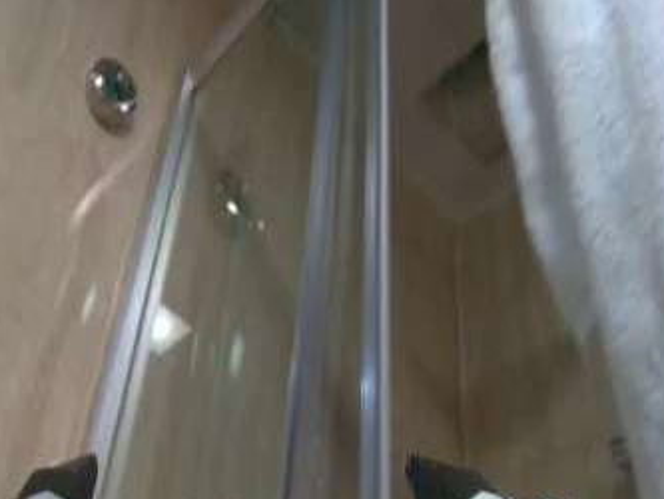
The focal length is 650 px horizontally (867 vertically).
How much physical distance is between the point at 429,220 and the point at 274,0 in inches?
31.00

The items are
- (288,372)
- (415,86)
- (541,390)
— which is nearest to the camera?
(288,372)

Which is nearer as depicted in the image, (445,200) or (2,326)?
(2,326)

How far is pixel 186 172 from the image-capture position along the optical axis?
3.571 feet

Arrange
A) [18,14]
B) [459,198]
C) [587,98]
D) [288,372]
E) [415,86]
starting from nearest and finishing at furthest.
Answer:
[587,98]
[288,372]
[18,14]
[415,86]
[459,198]

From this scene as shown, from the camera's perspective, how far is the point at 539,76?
1.931 feet

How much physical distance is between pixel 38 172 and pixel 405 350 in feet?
2.800

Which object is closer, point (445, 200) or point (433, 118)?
point (433, 118)

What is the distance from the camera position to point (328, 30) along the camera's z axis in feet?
2.783

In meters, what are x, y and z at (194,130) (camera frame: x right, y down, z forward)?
(-0.245, -0.159, 1.134)

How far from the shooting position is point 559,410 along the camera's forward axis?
139.5 centimetres

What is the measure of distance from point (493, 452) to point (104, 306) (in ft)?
2.946

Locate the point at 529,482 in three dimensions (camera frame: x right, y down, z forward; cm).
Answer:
(38.5, 34.8, 138.0)

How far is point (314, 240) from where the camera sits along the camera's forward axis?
65.8 cm

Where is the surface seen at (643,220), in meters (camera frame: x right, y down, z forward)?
(0.176, -0.012, 0.412)

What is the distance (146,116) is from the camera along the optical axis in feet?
3.665

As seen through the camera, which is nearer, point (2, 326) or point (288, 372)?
point (288, 372)

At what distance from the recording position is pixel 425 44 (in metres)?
1.184

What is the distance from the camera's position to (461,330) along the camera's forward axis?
5.422ft

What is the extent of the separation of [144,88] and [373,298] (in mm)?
700

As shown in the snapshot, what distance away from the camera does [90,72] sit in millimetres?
1046

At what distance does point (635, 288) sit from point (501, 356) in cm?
115.9

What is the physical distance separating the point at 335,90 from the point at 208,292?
0.955 feet
